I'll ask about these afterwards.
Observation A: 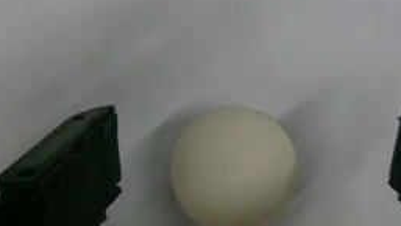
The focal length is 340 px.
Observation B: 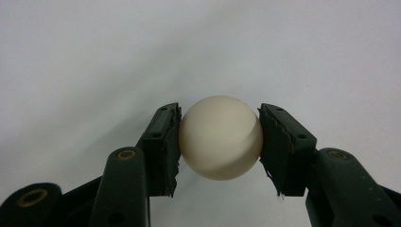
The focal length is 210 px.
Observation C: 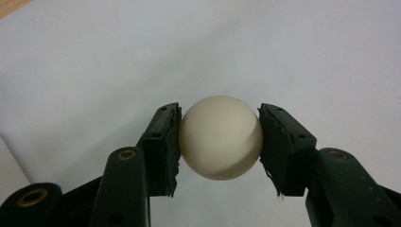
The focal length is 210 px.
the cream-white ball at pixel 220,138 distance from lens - 8 cm.
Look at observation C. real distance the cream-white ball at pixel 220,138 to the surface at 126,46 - 17 cm.
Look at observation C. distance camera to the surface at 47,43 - 21 cm.
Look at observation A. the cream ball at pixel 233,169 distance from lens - 9 cm.
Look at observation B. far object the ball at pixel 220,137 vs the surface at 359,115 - The surface at 359,115.
